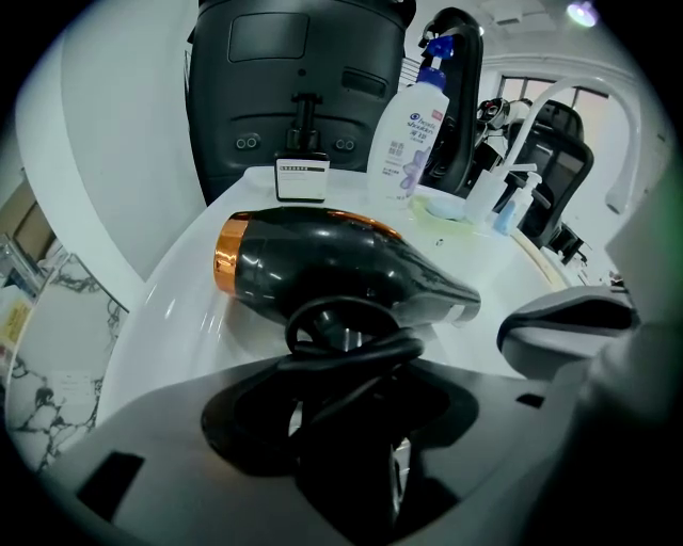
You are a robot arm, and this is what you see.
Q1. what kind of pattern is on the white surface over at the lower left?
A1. dark marble-like veins

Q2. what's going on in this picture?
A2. a gripper camera is looking at a hair dryer with its cord bundled up, lying on a white surface with some pump bottles behind it and office chairs in the background.

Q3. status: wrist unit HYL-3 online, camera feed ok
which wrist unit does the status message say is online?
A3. the wrist unit that's online is HYL-3.

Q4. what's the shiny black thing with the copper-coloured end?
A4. it's a hair dryer.

Q5. Which is farther out, the surface at 300,249 or the shampoo bottle at 411,132?
A5. The shampoo bottle at 411,132

Q6. Estimate the distance between the camera and the hair dryer at 343,267.
A6. Approximately 8.6 cm

